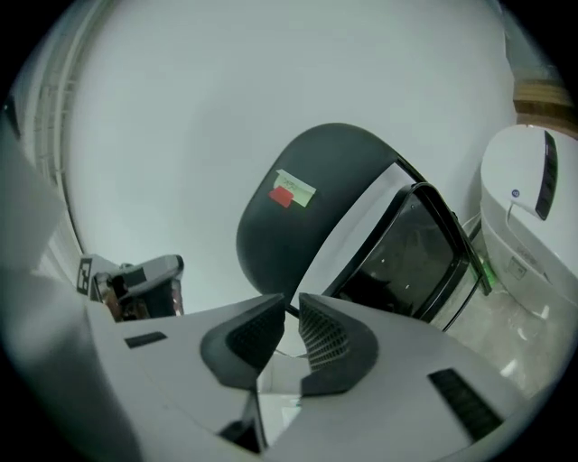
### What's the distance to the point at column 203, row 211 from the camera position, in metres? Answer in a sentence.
In this image, the depth of the point at column 203, row 211 is roughly 0.365m.

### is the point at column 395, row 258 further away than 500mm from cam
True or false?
false

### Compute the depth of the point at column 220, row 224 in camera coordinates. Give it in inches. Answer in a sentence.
In camera coordinates, the point at column 220, row 224 has a depth of 14.9in.

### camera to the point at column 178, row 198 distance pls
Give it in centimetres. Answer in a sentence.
Measured from the camera, the point at column 178, row 198 is 35.1cm away.

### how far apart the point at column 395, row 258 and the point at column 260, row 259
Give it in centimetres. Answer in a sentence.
Between the point at column 395, row 258 and the point at column 260, row 259, the distance is 31.8cm.

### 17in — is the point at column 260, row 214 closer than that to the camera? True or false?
true

